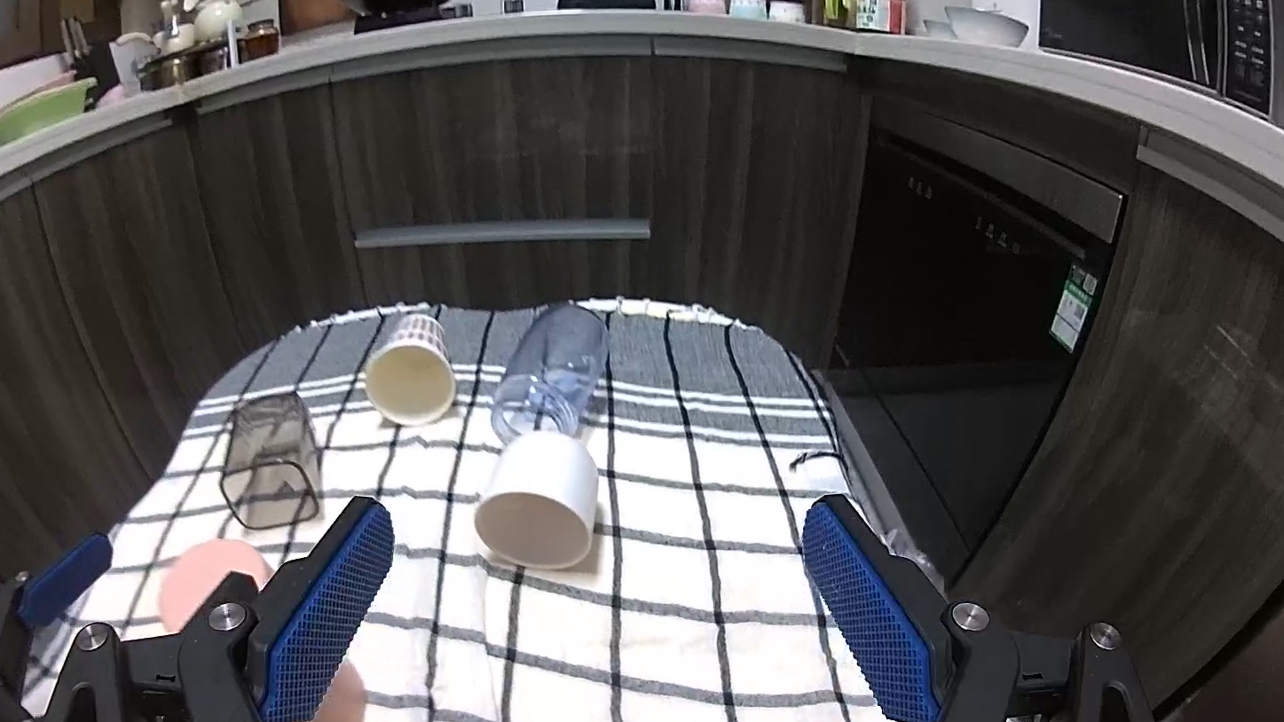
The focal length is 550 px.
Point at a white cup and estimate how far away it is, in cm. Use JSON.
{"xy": [537, 511], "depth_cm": 28.8}
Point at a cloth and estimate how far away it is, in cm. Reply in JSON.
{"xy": [660, 716], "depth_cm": 22.7}
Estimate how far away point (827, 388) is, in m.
1.13
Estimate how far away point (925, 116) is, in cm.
66.5
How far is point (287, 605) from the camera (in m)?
0.07
